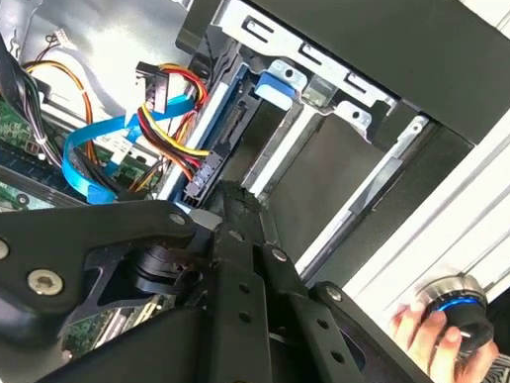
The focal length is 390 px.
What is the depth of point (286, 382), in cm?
8.1
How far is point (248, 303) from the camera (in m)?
0.088
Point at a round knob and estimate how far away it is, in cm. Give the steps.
Location: (457, 296)
Edge pixels: (445, 277), (468, 350)
Apparent size = √((468 - 445)² + (350 - 277)²) = 77 px
Physical size ≈ 7.7 cm
Depth = focal length · physical size / apparent size = 390 · 7.7 / 77 = 39.0 cm
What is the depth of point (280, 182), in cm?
35.2
